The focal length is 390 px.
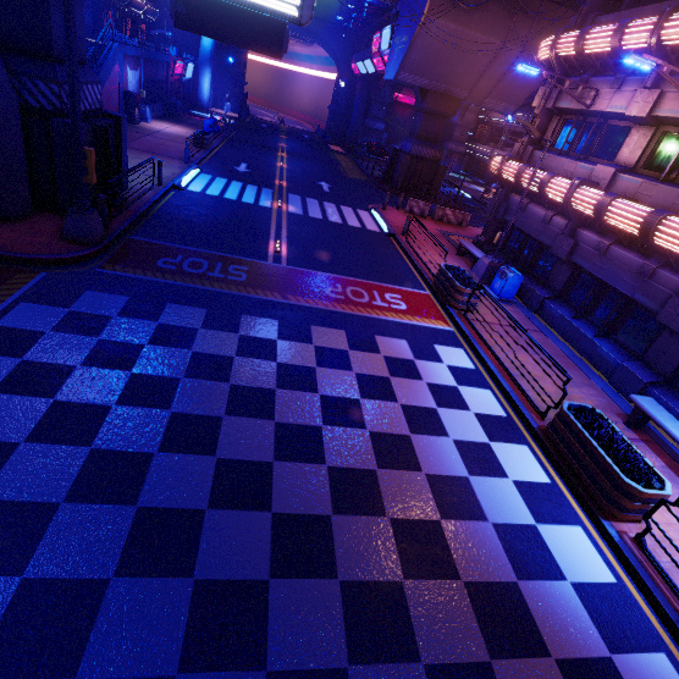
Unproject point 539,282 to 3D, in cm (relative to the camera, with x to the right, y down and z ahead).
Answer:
(820, -237, 1601)

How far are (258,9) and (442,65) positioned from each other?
23.4 meters

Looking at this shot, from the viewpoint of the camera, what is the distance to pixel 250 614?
4.71 metres

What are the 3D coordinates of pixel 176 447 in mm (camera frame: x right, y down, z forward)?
(-2613, 1716, 6323)

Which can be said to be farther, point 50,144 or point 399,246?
point 399,246

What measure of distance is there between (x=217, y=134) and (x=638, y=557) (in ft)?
119

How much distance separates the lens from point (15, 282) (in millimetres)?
8815

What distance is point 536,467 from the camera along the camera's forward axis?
8129 mm

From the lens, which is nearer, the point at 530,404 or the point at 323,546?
the point at 323,546

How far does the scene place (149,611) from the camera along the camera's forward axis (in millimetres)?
4488

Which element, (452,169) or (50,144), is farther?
(452,169)

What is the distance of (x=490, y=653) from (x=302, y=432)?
13.3ft

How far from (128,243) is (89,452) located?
807 cm

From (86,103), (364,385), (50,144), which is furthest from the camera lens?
(86,103)

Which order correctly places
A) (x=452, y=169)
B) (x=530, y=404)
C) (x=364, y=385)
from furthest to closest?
(x=452, y=169)
(x=530, y=404)
(x=364, y=385)

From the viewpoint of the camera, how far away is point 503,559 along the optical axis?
20.2ft

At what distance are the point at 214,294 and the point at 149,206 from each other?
21.9 feet

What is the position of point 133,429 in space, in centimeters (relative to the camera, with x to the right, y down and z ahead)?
(-335, 144, 640)

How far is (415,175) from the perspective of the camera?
31.7 m

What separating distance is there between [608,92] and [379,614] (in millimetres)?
16898

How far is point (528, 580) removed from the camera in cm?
598

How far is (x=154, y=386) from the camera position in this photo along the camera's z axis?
7284 millimetres

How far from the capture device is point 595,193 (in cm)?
1220
